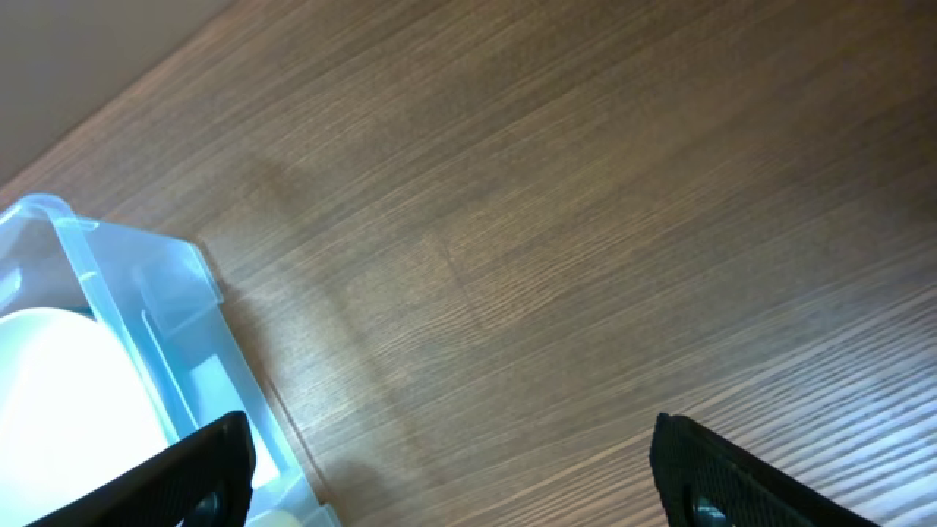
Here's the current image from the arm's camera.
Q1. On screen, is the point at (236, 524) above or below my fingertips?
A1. The point at (236, 524) appears below the fingertips in the picture.

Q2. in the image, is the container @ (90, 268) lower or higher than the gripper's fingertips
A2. The container @ (90, 268) is higher in the image.

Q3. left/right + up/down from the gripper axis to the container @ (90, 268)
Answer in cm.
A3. Move the gripper 24.8 centimetres to the left and 6.1 centimetres down.

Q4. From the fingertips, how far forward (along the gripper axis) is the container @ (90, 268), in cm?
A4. Still 20.7 centimetres.

